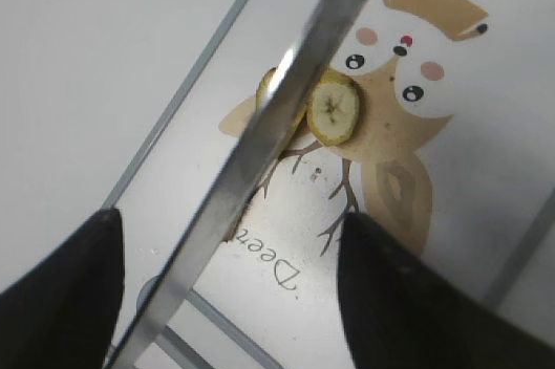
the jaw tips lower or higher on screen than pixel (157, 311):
higher
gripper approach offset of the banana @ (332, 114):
0.17 m
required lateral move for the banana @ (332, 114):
right
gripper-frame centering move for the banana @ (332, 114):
0.06 m right, 0.03 m down
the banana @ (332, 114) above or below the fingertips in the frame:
above
